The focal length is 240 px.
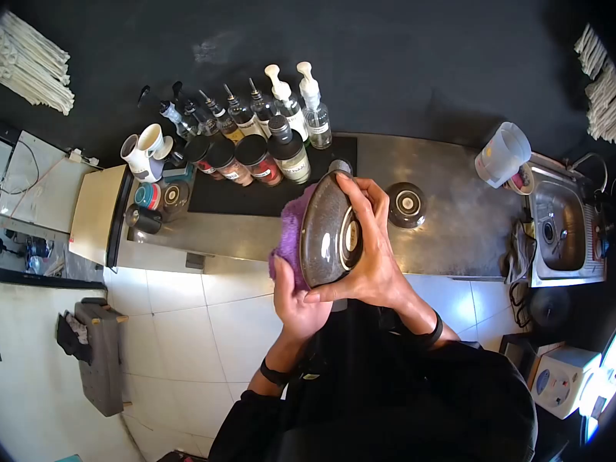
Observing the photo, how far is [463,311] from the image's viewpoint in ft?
4.067

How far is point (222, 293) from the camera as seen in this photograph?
1534mm

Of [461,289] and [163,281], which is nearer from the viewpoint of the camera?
[461,289]

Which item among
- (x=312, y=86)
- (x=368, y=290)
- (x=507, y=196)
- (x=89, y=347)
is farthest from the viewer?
(x=89, y=347)

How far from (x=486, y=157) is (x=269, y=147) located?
69.3cm

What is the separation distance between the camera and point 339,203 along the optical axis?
0.744ft

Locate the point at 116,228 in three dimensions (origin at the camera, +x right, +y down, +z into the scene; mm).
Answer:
(-885, -10, 831)

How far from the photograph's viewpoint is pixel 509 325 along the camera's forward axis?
1213mm

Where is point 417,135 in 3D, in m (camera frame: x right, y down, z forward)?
(0.353, -0.302, 0.650)

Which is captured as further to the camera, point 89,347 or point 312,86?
point 89,347

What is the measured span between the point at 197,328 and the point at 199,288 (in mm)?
308

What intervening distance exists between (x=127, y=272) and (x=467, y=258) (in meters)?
2.571

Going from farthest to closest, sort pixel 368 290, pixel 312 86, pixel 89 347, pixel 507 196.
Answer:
1. pixel 89 347
2. pixel 507 196
3. pixel 312 86
4. pixel 368 290

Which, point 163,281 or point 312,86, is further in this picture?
point 163,281

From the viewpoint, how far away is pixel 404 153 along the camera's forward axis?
0.724m

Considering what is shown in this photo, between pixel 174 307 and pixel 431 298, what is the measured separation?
6.019 ft

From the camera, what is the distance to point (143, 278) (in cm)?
170.8

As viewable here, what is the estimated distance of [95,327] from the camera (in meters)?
1.277

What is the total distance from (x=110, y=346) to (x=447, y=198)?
8.503 feet

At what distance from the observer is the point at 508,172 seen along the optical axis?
1.656 ft

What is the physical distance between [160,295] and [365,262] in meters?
1.955

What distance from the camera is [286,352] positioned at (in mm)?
285

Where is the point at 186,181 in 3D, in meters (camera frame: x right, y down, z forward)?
(-0.484, -0.199, 0.846)
